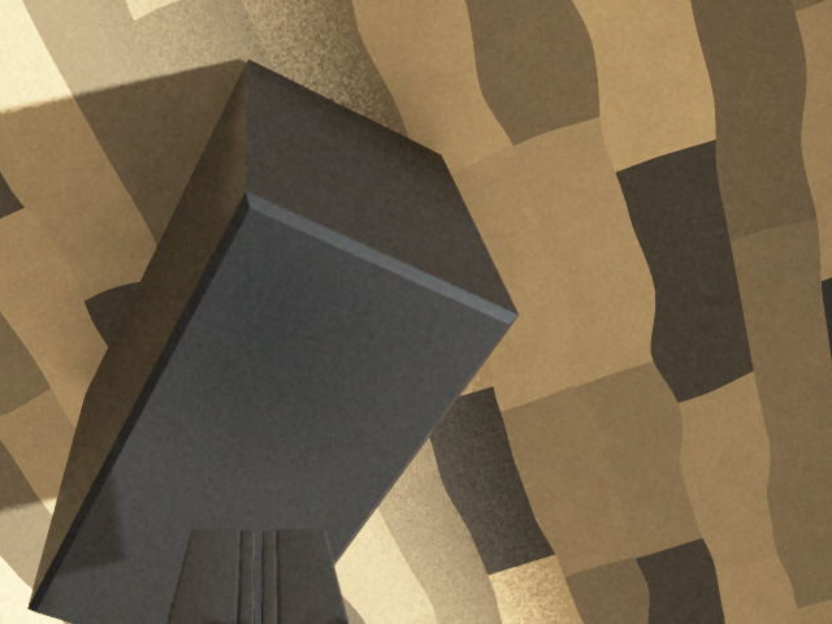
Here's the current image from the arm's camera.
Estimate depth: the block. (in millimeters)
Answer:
~138mm
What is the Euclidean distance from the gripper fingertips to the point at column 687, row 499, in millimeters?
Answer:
~167mm
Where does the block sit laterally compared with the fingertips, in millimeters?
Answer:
2mm to the right
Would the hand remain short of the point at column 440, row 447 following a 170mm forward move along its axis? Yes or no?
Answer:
no
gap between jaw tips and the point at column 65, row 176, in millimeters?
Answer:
~105mm
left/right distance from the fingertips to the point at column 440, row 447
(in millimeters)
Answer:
46mm to the right
